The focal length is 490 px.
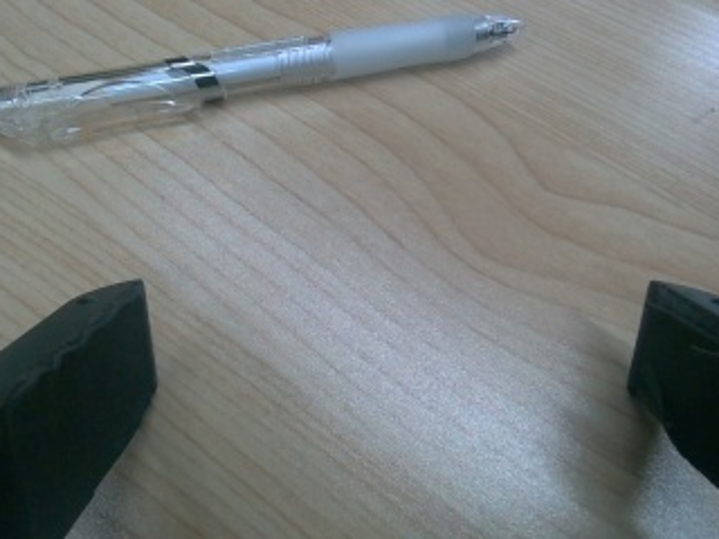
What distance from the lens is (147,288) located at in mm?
106

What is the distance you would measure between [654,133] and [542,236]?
0.046 meters

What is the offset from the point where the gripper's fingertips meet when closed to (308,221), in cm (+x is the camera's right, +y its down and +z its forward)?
(-1.8, -1.8, 0.1)

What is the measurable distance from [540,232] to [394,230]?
34 mm

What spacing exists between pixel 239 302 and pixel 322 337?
0.065 feet

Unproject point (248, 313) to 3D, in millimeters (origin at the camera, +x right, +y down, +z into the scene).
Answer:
(-24, 9, 104)

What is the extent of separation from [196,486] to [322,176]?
0.239 ft

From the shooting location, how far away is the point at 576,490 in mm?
90

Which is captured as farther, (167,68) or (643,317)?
(167,68)

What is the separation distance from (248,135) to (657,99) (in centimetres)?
11.0

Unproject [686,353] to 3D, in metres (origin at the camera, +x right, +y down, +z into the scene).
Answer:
(0.049, 0.013, 0.074)

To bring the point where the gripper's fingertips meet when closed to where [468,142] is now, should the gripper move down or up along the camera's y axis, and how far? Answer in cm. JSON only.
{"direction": "up", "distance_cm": 3.9}

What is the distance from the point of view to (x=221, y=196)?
0.117 metres

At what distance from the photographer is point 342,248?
11.1cm

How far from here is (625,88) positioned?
13.4cm

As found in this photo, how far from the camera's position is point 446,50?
0.430ft

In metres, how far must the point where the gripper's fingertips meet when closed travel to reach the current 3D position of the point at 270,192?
0.037

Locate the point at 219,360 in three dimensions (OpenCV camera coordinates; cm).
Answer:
(-2.9, 1.9, 9.9)

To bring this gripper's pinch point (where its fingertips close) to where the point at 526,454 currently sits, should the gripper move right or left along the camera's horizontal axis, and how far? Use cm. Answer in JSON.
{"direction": "right", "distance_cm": 2.6}

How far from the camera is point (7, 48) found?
0.138m

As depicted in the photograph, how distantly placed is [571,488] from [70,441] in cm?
8.4

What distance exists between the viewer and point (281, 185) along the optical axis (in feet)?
0.388

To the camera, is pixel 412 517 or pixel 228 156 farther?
pixel 228 156

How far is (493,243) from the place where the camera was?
11.2 centimetres
